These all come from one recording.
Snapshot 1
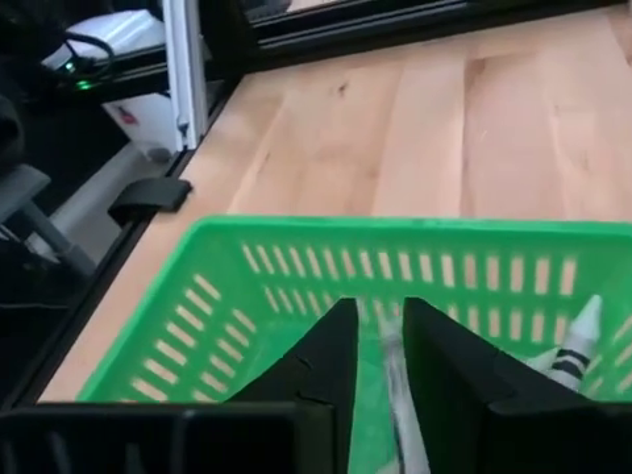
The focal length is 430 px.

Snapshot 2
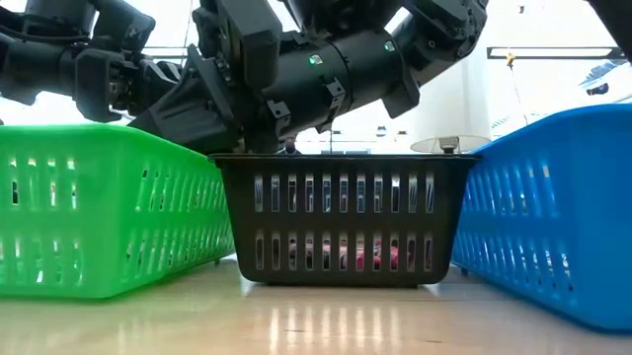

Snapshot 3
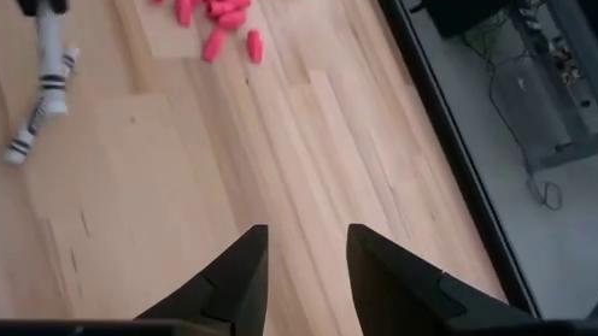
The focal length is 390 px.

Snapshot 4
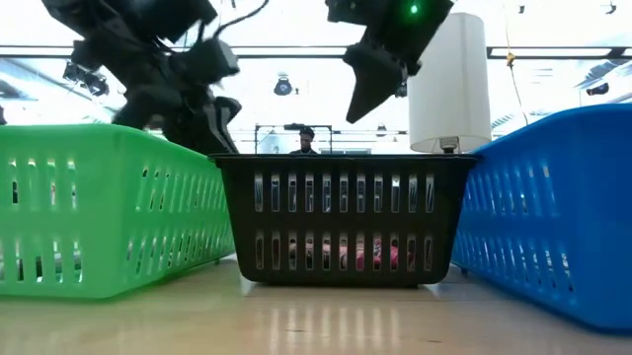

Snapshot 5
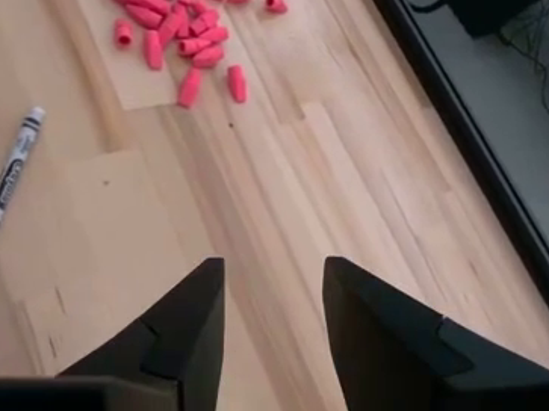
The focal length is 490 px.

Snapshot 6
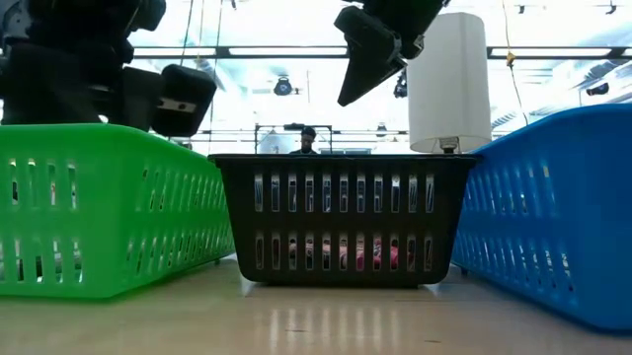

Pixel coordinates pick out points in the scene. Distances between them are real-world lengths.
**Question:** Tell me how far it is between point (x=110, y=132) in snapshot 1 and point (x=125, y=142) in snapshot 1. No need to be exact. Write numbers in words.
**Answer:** eight centimetres

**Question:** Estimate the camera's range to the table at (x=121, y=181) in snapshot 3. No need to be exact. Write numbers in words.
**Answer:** twenty-three centimetres

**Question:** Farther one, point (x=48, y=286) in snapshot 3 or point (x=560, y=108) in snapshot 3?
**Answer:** point (x=560, y=108) in snapshot 3

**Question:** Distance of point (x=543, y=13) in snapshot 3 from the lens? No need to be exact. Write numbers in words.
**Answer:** two hundred forty-eight centimetres

